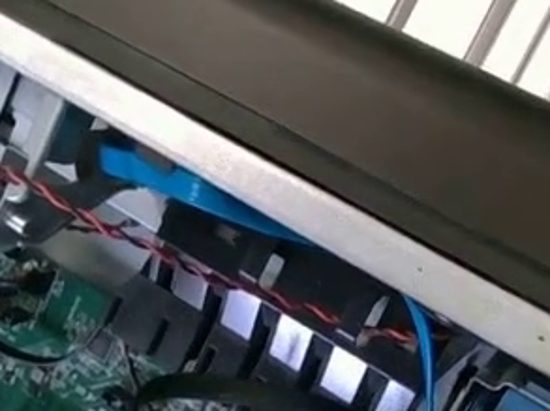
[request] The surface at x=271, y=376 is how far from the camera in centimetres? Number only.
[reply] 24.6
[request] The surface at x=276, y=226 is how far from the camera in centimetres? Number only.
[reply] 18.3
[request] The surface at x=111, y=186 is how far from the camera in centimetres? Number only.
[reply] 23.9
